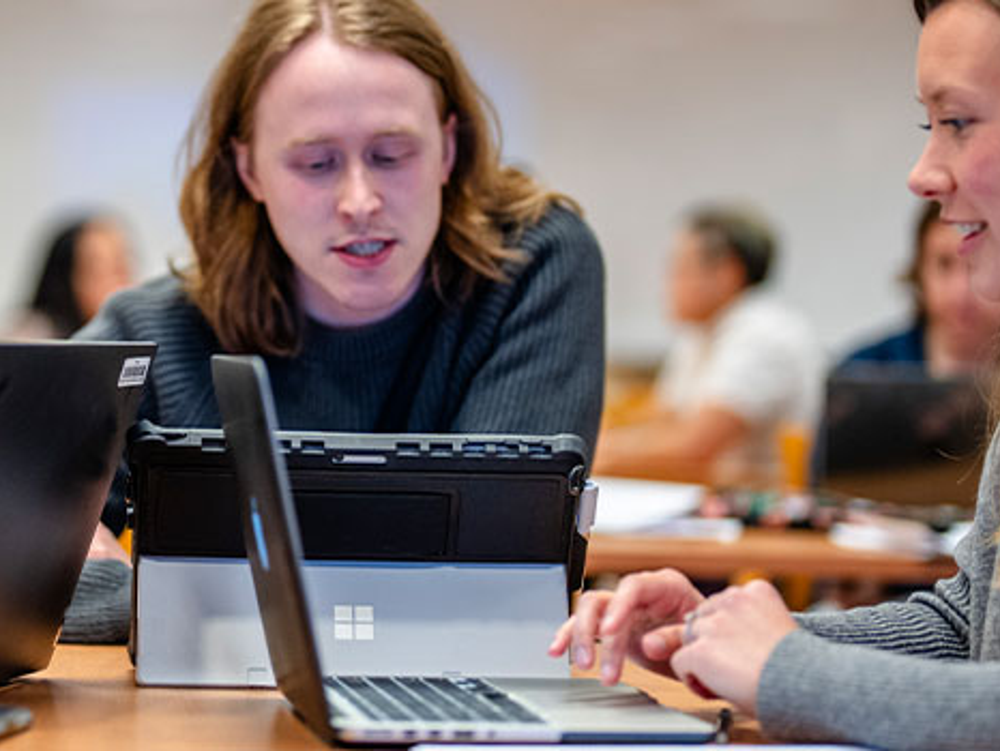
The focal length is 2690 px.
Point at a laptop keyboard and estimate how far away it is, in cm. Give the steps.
Location: (432, 698)
Edges: (329, 685), (539, 717)
Size in pixels = sqrt((539 - 329)^2 + (717 - 685)^2) = 212 px
Physical size: about 13.0 cm
Depth = focal length * physical size / size in pixels = 2690 * 13.0 / 212 = 165.0 cm
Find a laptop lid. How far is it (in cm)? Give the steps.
Location: (271, 535)
Edges: (237, 357), (322, 737)
Size in pixels = sqrt((322 - 237)^2 + (737 - 357)^2) = 389 px
Physical size: about 22.6 cm
Depth = focal length * physical size / size in pixels = 2690 * 22.6 / 389 = 156.3 cm
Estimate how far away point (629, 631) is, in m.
1.736
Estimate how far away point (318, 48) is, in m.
2.232
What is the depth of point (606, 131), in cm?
662.0
